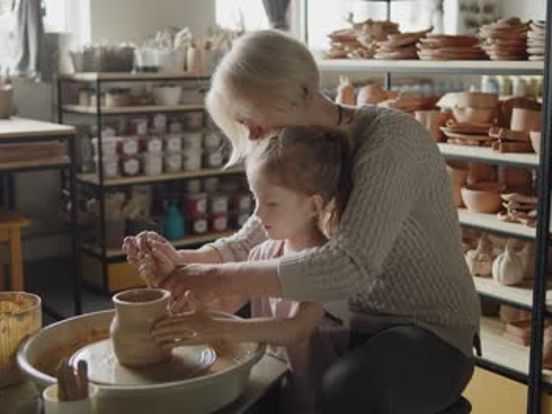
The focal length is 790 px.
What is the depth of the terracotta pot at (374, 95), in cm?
293.0
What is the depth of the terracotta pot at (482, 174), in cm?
273.6
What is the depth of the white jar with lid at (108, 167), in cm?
391.2
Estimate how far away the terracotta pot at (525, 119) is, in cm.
247.5
